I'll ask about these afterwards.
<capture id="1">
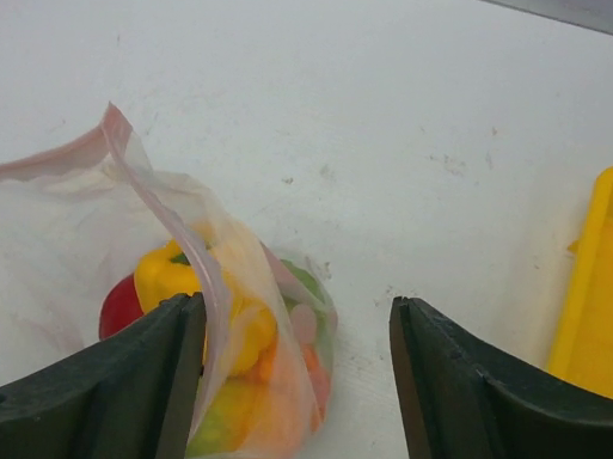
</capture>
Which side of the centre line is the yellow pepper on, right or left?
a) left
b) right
a
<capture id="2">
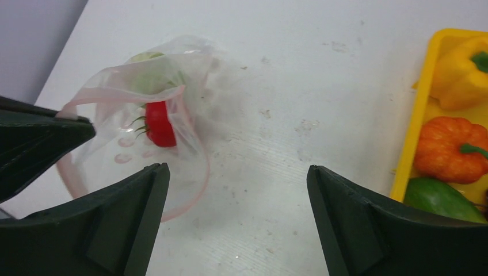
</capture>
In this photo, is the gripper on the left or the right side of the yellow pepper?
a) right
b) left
b
